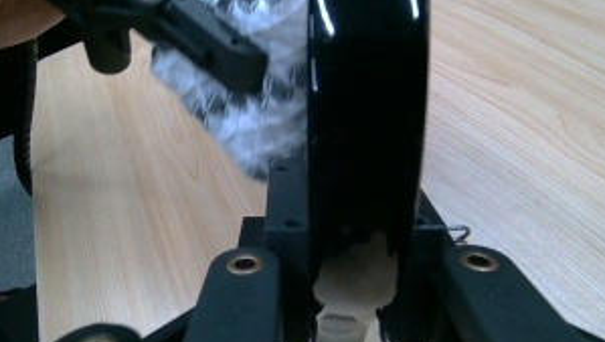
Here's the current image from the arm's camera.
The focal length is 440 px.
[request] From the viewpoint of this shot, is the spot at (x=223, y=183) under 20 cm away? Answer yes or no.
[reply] No
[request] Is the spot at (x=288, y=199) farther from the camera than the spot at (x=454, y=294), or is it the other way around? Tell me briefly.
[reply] Farther: the spot at (x=288, y=199)
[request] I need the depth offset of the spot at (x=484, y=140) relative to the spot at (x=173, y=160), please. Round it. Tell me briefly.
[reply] About -5 cm.
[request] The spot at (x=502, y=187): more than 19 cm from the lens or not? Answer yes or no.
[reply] Yes
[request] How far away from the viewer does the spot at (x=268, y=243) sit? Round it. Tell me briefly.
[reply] Somewhere near 8 cm.
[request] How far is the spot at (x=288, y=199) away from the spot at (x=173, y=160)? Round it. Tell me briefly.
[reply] Somewhere around 27 cm.
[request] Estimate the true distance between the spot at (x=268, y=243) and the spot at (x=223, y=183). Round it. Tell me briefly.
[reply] They're about 24 cm apart.
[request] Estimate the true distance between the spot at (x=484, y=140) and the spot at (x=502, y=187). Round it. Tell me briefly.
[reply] Just about 4 cm.
